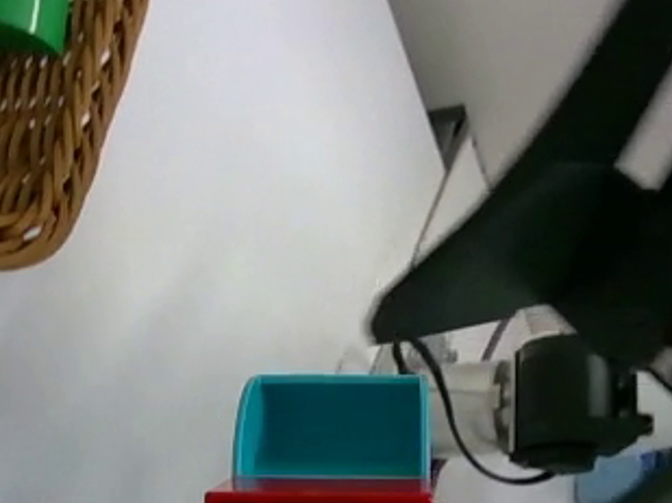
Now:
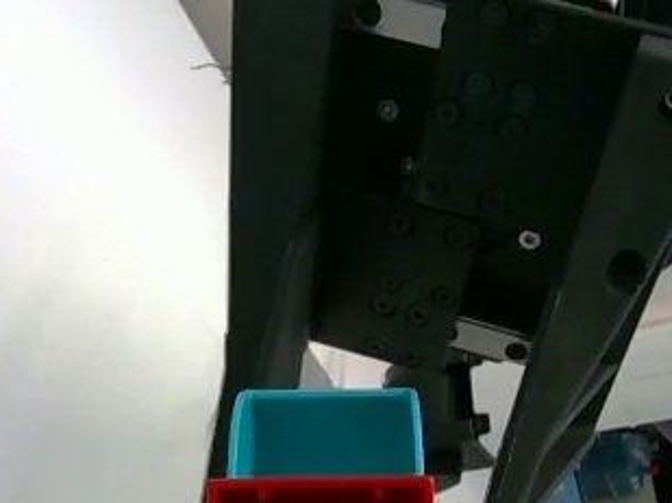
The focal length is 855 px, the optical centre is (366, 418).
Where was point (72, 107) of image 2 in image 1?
[253, 6]
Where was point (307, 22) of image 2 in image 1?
moved
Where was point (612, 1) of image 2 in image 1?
out of view
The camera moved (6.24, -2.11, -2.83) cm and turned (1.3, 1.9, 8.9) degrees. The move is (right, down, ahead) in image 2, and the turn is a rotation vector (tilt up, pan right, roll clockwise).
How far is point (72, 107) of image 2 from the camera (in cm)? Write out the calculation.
Match in image 1: (253, 6)
Lens distortion: small
Corrected for the turn = (253, 6) rotated by (-1.3, -1.9, -8.9) degrees = (165, 52)
Parallax in x = 165 - 72 = 93 px
Pixels from centre = 165 - 366 = -201 px
Depth = (focal length × move right - pixels from centre × move ahead) / parallax = (855 × 6.24 - (-201) × (-2.83)) / 93 = (5335.2 - 568.83) / 93 = 4766.37 / 93 = 51.3 cm
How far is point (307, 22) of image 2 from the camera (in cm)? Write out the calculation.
Match in image 1: it moved, so can't triangulate
Depth by eye ≈ 17.4 cm
